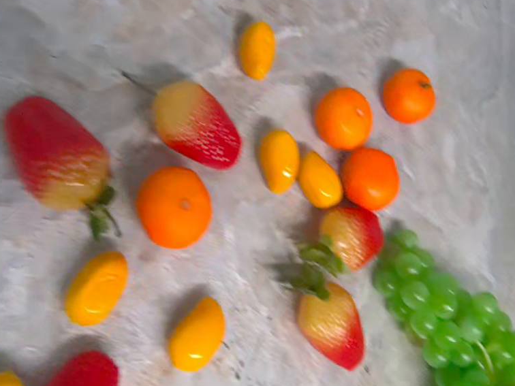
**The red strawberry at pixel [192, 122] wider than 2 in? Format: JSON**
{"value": false}

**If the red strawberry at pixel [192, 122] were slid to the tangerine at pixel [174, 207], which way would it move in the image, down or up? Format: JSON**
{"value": "down"}

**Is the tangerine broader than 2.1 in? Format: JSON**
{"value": false}

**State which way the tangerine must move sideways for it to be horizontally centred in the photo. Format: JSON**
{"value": "right"}

